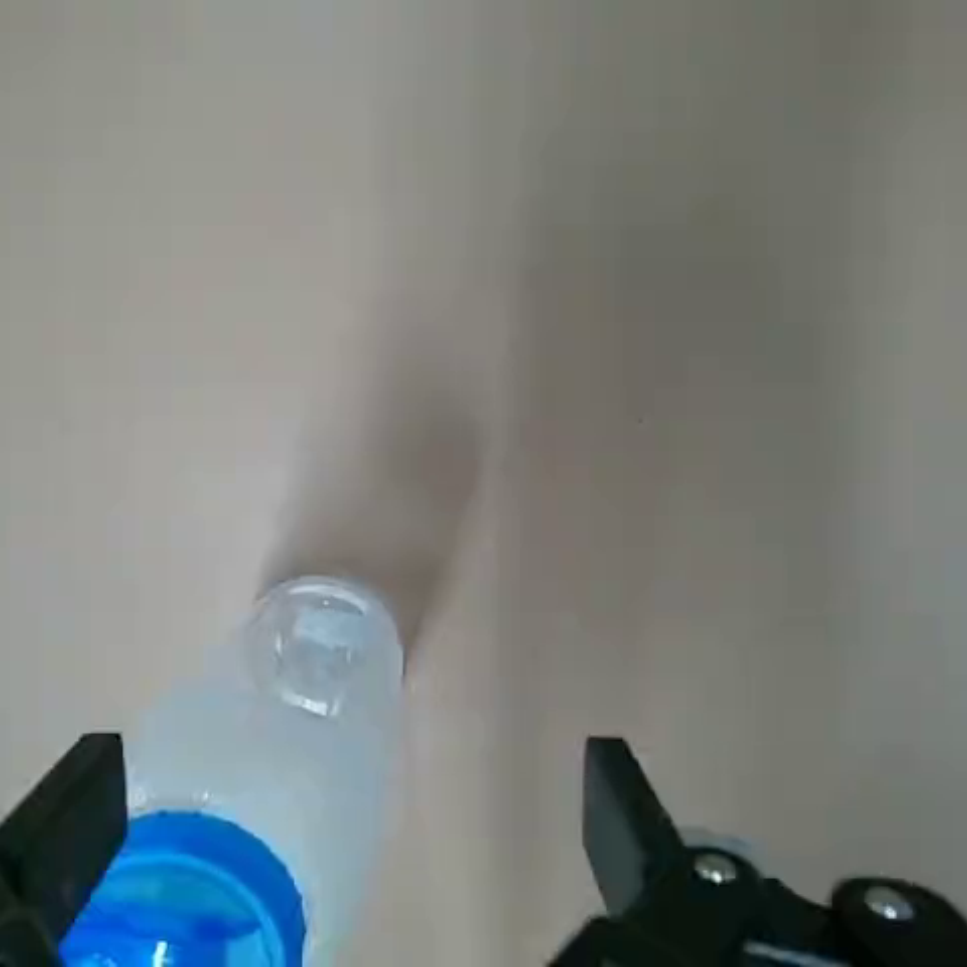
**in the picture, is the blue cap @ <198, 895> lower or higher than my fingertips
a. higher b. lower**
b

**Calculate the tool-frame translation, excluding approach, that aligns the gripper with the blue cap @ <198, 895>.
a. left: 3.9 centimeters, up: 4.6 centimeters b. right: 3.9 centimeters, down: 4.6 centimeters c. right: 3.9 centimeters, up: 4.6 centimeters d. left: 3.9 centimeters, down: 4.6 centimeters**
d

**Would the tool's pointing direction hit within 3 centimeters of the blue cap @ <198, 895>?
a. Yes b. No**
b

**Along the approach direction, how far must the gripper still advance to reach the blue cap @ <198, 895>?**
1.9 centimeters

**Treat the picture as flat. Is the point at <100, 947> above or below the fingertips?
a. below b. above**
a

